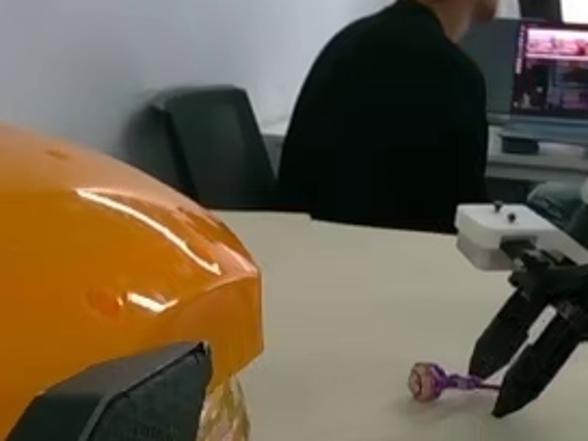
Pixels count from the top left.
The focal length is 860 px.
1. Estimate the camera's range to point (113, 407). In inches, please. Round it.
3 inches, roughly.
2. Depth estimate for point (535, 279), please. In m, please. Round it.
Estimated at 0.47 metres.
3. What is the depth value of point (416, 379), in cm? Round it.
Around 53 centimetres.
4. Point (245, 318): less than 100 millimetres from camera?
no
